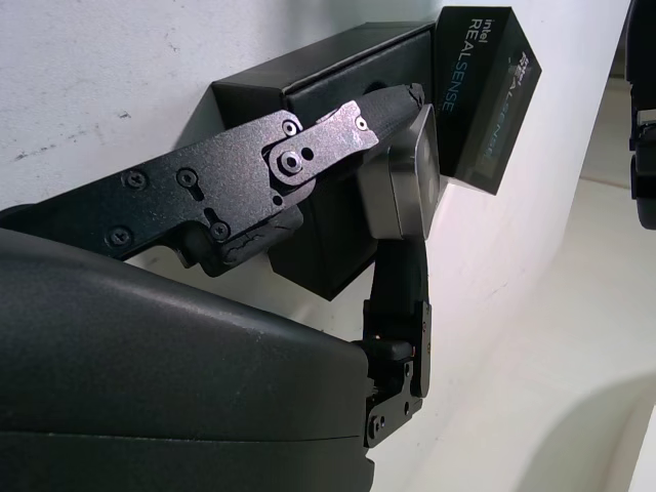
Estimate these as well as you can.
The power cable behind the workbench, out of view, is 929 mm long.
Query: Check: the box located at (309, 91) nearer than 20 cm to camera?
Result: yep
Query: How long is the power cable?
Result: The power cable is 929 mm long.
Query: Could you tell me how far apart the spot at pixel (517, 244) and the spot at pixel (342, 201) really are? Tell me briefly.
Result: Best guess: 49.7 cm.
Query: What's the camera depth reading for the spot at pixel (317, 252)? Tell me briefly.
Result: Depth: 15.4 cm.
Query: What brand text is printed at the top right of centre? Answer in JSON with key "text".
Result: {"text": "intel REALSENSE"}
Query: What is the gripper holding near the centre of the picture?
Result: A silver, rounded metallic device
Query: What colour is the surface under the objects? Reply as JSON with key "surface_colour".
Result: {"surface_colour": "white"}
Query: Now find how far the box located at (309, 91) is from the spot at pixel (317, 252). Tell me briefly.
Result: Somewhere around 5.9 cm.
